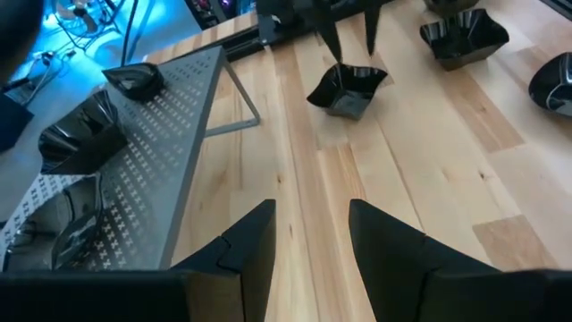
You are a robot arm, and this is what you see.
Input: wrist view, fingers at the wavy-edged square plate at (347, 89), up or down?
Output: Up
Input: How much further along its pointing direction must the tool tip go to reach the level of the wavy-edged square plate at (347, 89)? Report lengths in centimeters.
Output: 34.1 cm
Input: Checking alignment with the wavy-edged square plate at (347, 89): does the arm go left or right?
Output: Right
